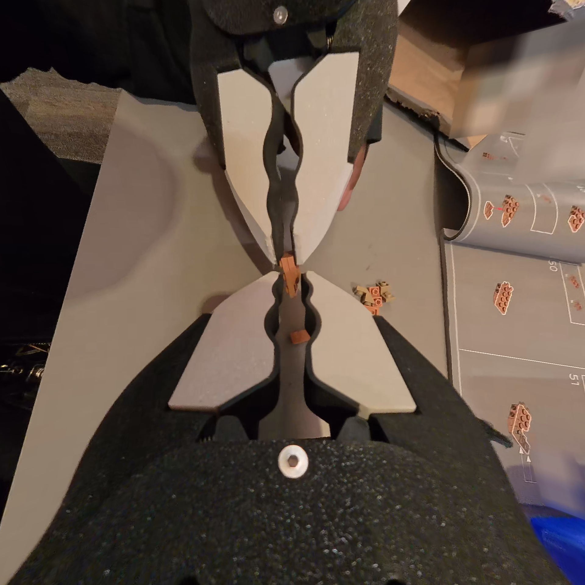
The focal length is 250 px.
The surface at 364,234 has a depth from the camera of 8.3 in.
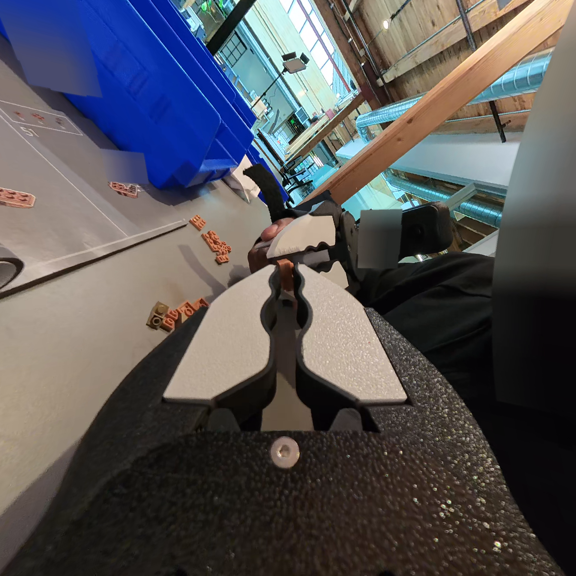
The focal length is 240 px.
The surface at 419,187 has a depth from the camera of 169.2 in.
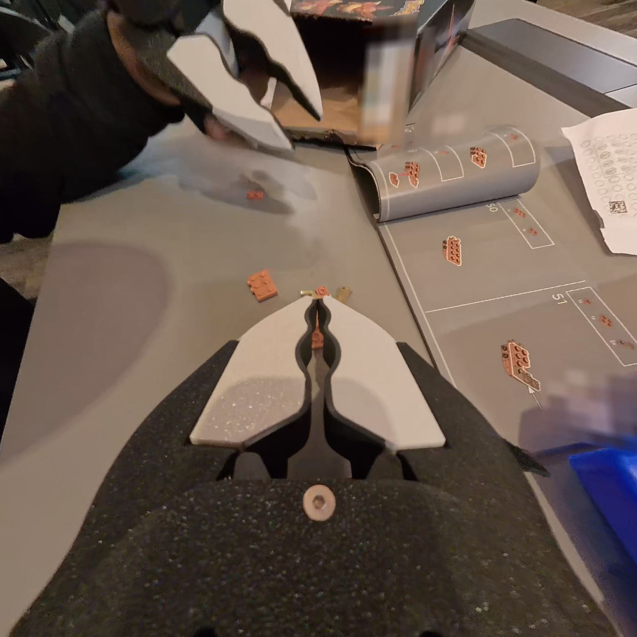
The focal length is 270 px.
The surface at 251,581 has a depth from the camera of 1.6 in.
